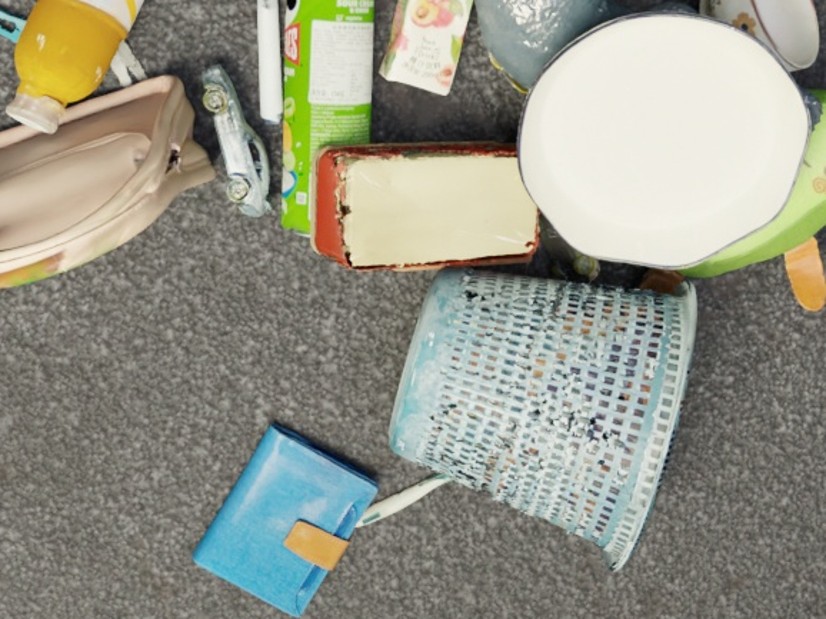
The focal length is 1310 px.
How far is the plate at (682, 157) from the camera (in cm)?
95.1
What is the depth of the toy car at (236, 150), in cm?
100.5
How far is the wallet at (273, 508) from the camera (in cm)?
107.4
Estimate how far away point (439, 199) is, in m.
0.933
